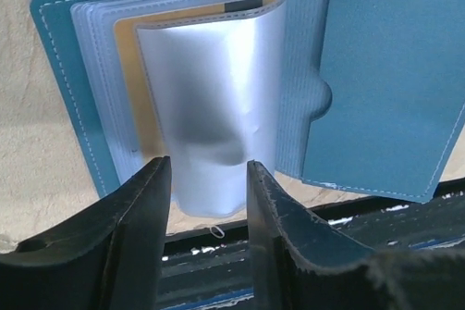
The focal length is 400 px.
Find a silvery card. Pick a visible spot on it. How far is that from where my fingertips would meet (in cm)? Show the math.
Where the fingertips would meet: pixel (207, 167), depth ≈ 14.8 cm
Silvery card: pixel (214, 88), depth ≈ 13.5 cm
Forward = object depth − fingertip depth = 13.5 − 14.8 = -1.3 cm
Right of the fingertips ≈ 0.3 cm
Down from the fingertips ≈ -2.9 cm
Distance = √(forward² + right² + down²) = √((-1.3)² + 0.3² + (-2.9)²) = 3.2 cm
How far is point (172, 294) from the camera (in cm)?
25.4
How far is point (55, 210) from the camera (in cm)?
18.4
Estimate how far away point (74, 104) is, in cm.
14.2
